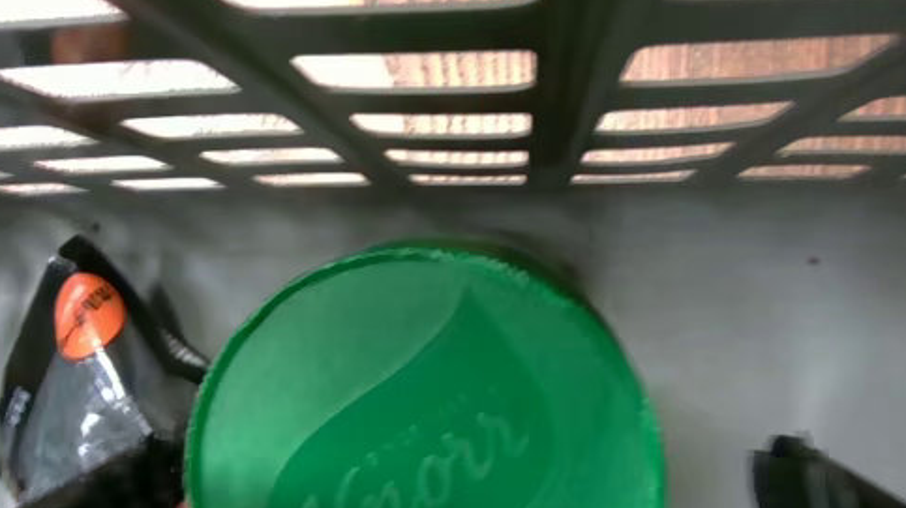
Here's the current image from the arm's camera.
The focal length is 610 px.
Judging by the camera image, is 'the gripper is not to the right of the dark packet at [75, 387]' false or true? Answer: false
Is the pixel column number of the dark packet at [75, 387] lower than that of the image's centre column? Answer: yes
